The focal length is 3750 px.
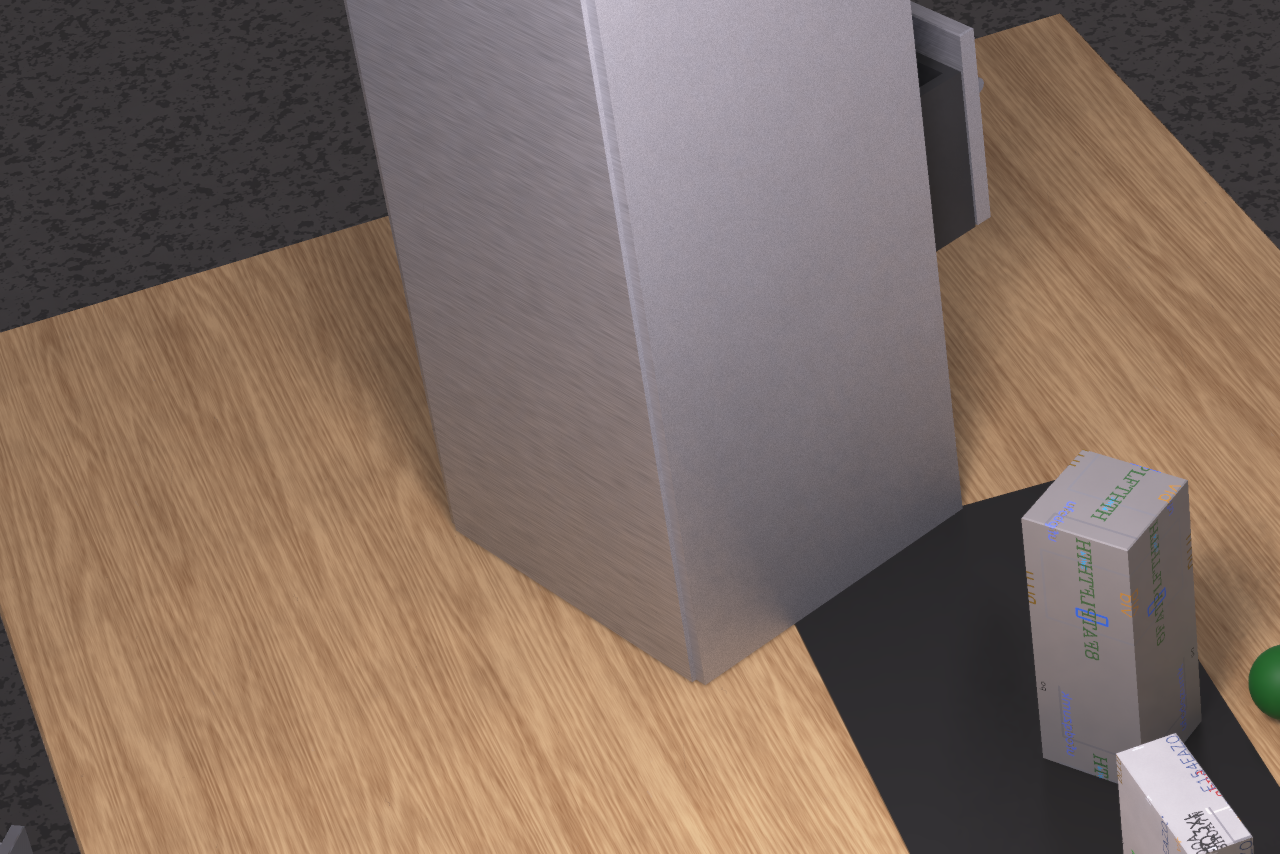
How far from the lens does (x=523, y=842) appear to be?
2.275m

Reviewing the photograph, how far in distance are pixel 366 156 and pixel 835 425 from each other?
82.39 inches

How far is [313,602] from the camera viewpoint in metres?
2.489

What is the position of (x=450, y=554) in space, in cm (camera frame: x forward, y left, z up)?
(251.0, 12.7, -8.5)

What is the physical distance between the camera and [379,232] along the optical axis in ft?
9.304

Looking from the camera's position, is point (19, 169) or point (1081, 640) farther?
point (19, 169)

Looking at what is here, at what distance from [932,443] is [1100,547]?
1.001 ft

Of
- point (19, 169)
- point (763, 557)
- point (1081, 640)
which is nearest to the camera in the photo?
point (1081, 640)

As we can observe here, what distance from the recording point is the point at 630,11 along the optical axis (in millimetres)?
2089

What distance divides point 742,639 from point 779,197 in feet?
1.003

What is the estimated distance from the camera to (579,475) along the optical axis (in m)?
2.349

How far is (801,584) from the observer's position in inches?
94.12

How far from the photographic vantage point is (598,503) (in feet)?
7.704

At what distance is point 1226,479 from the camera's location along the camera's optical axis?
97.04 inches

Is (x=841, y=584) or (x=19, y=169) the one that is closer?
(x=841, y=584)

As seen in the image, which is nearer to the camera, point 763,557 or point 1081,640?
point 1081,640

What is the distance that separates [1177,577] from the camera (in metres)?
2.190

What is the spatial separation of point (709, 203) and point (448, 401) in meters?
0.318

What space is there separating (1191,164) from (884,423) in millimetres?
495

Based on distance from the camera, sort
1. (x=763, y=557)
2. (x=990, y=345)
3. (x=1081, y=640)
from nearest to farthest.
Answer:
(x=1081, y=640)
(x=763, y=557)
(x=990, y=345)

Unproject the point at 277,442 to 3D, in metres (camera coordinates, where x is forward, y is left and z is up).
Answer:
(2.638, 0.255, -0.011)

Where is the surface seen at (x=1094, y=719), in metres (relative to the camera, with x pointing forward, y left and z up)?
(2.222, -0.269, -0.173)

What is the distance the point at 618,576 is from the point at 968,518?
0.248 metres
